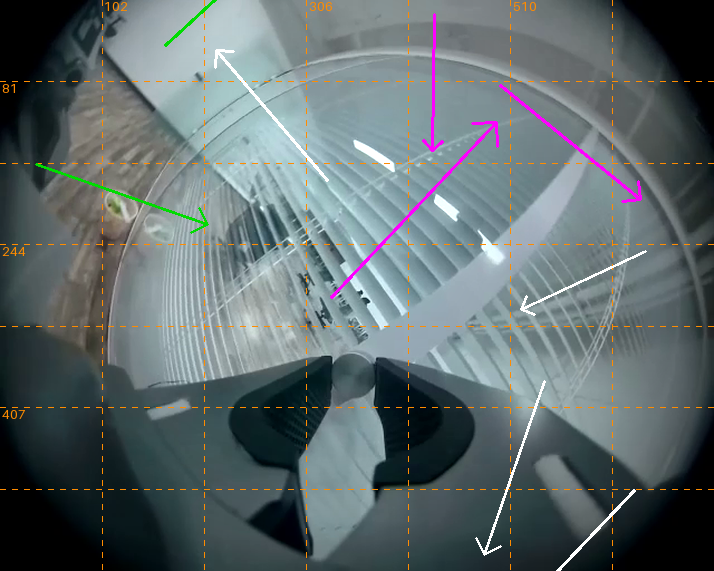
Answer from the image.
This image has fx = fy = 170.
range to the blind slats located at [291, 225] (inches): 8.7
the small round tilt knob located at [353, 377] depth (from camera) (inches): 4.0
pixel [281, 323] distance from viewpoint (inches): 6.9
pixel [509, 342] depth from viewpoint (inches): 4.4
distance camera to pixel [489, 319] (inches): 4.8
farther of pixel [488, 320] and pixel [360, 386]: pixel [488, 320]
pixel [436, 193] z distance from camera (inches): 7.2
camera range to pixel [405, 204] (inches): 7.4
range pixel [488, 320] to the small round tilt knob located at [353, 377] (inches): 4.7
